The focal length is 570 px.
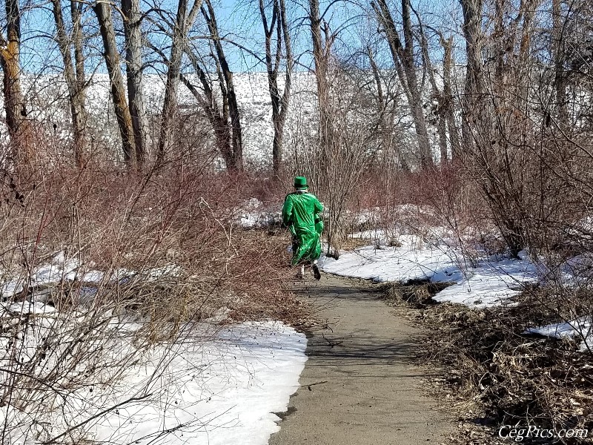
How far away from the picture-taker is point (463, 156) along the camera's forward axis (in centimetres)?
932

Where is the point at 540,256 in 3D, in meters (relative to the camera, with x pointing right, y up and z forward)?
(2.90, -0.41, 6.82)

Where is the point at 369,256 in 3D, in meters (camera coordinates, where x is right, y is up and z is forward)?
(1.56, -0.74, 12.24)

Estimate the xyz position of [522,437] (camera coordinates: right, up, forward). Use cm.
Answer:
(158, -150, 400)

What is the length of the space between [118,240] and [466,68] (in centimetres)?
737

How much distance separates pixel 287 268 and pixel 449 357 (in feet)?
9.17

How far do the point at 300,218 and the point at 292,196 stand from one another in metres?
0.38

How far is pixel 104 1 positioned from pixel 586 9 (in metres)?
9.95

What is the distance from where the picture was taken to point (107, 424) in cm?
398

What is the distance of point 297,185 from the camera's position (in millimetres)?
9438

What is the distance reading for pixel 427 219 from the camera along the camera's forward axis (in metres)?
13.6

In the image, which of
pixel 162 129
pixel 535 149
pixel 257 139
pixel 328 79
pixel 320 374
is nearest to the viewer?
pixel 320 374

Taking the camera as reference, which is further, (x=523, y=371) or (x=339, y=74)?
(x=339, y=74)

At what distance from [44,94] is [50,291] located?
651cm

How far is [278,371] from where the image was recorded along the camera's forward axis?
17.8 feet

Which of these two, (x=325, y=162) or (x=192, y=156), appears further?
(x=325, y=162)

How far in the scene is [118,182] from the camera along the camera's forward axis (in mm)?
8078

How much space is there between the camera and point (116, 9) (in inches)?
488

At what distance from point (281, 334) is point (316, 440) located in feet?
8.72

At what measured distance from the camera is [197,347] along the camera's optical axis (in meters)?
5.63

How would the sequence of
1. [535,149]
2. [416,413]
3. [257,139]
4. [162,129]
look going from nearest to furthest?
[416,413]
[535,149]
[162,129]
[257,139]

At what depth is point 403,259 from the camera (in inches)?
448

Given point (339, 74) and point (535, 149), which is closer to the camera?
point (535, 149)
